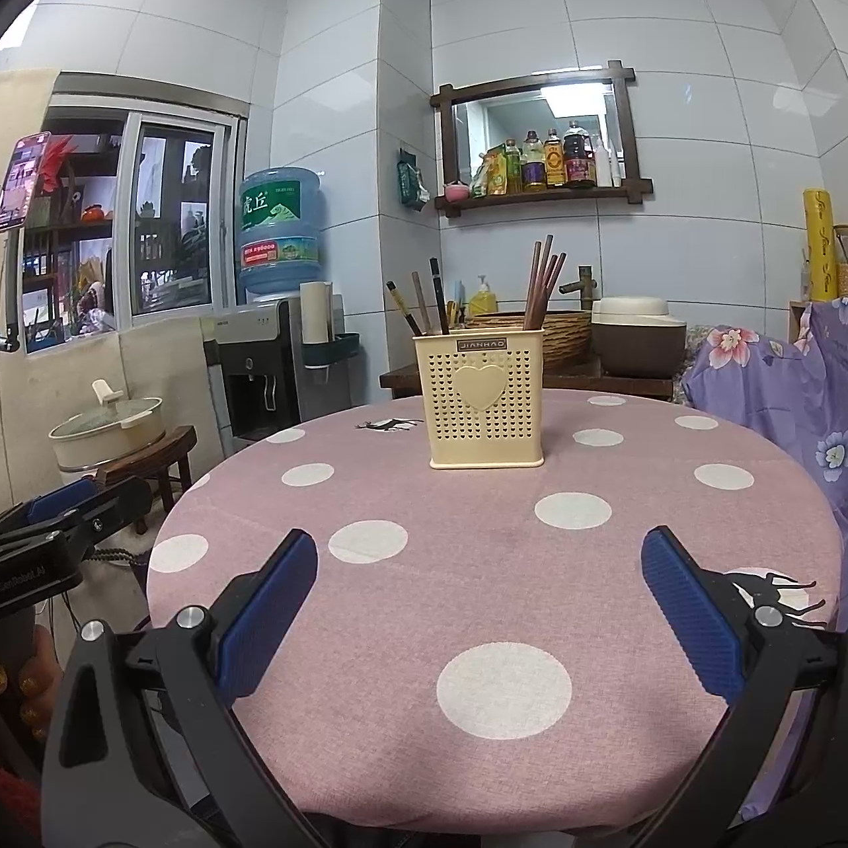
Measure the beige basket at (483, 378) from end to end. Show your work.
True size ≈ 15.9 cm
Endpoints: (478, 329), (482, 467)
Size in pixels = √((482 − 478)² + (467 − 329)²) = 138 px
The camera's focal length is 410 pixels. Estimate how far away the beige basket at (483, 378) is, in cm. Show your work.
Distance from the camera = focal length × true size / size in pixels = 410 × 15.9 / 138 = 47.2 cm
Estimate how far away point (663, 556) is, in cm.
9.6
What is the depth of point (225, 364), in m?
1.085
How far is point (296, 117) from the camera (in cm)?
107.7
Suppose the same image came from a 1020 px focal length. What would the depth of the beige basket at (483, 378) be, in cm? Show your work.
Distance from the camera = focal length × true size / size in pixels = 1020 × 15.9 / 138 = 117.5 cm
